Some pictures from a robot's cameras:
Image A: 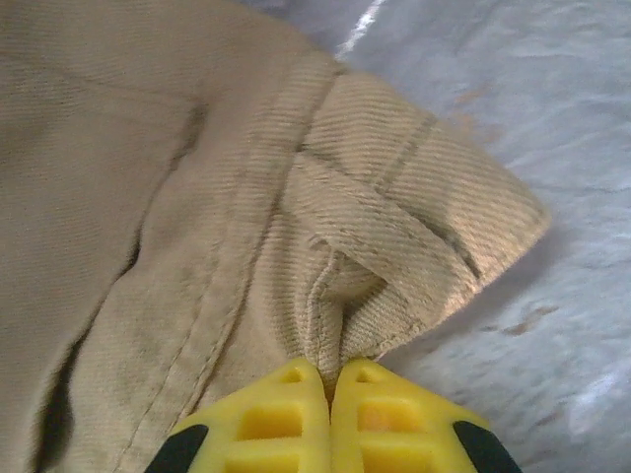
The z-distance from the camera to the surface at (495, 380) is 3.5 inches.
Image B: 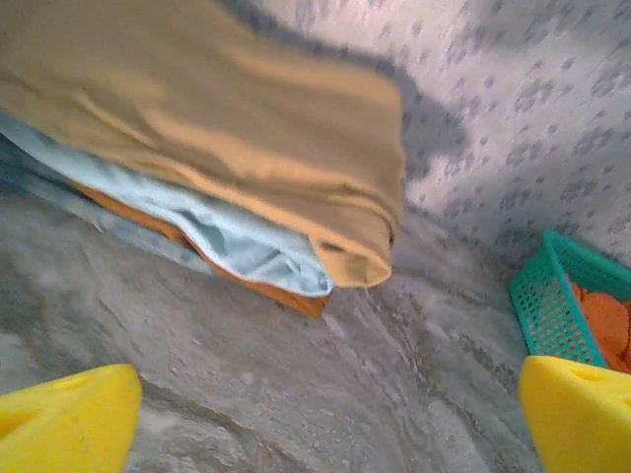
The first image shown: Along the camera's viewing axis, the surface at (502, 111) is 3.6 inches out.
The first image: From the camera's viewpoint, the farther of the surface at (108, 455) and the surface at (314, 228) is the surface at (108, 455).
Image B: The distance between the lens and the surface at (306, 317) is 15.7 inches.
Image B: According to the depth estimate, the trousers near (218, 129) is 11.7 inches from the camera.
